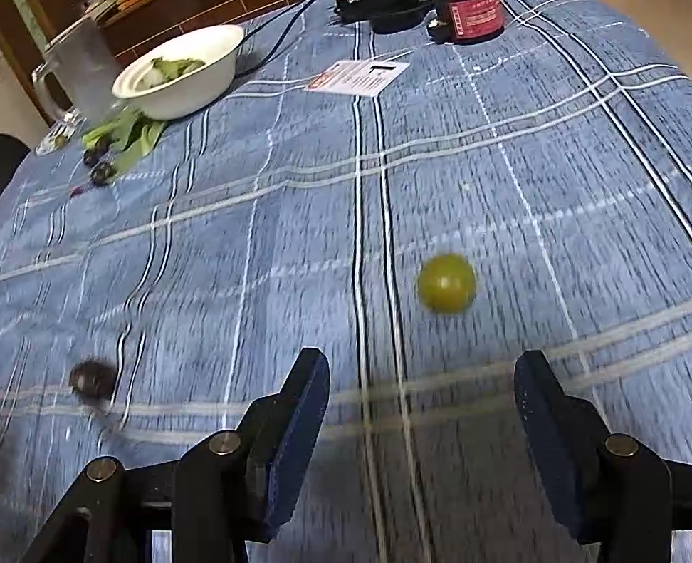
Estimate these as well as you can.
<question>Estimate the camera's range to the green fruit @ 446,285.</question>
<answer>16.9 cm</answer>
<question>For this photo, is pixel 512,225 or pixel 353,465 closer to the camera?</question>
<answer>pixel 353,465</answer>
<question>how far away is pixel 416,279 from the camera in this shot</question>
<answer>19.7 cm</answer>
<question>Say the depth of the blue checked cloth @ 604,179.</question>
<answer>18.8 cm</answer>
<question>I need to know if pixel 690,239 is closer than 6.8 cm to the camera. Return a boolean.</question>
<answer>false</answer>
